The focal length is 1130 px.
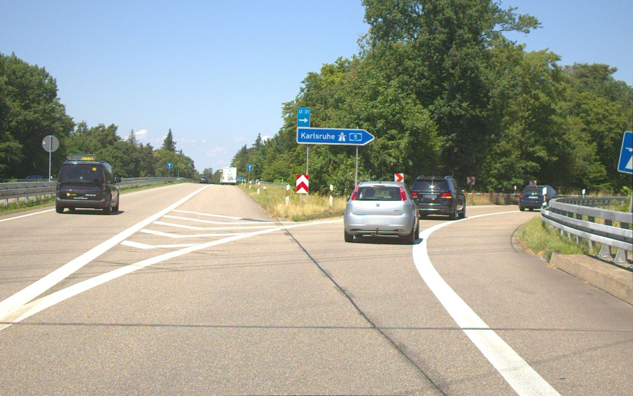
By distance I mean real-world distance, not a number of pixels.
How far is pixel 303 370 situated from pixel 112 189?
2854 centimetres

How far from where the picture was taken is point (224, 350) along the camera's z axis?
9.92 metres

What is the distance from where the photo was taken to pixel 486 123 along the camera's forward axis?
76144 mm

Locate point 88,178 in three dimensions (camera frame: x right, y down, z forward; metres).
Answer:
(-7.29, -0.49, 36.46)

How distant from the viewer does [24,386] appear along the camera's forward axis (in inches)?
316

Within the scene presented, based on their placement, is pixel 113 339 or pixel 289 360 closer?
pixel 289 360

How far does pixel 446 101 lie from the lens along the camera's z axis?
239 feet

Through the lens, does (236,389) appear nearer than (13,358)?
Yes

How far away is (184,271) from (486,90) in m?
59.6

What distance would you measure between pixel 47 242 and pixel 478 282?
9.92m

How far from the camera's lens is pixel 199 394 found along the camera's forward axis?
7.91 m

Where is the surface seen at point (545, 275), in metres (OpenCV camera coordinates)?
(3.82, 1.34, 18.66)

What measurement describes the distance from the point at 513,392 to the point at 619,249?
12.1 m

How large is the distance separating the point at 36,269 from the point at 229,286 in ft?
11.5

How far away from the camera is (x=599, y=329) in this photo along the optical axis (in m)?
11.9

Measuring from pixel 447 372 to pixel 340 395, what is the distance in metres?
1.40

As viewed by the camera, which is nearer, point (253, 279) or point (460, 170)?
point (253, 279)

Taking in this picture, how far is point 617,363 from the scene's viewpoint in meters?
9.67

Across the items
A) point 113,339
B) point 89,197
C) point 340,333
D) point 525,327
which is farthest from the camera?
point 89,197

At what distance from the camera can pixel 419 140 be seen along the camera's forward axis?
66.9 m

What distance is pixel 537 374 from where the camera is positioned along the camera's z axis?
9.00 metres

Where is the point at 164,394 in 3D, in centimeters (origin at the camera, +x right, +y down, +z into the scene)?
(-105, 140, 794)

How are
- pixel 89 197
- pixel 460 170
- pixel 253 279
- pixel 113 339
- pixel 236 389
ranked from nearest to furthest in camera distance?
1. pixel 236 389
2. pixel 113 339
3. pixel 253 279
4. pixel 89 197
5. pixel 460 170
